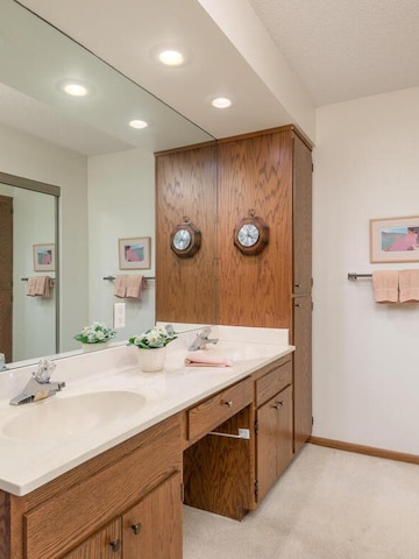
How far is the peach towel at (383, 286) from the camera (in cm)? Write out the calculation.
Opposite edges: (385, 270), (385, 303)
Physical span ~ 22.5 cm
Span in the image = 303 - 270 = 33 px
Focal length ~ 380 px
Depth = focal length * physical span / span in the image = 380 * 22.5 / 33 = 259.1 cm
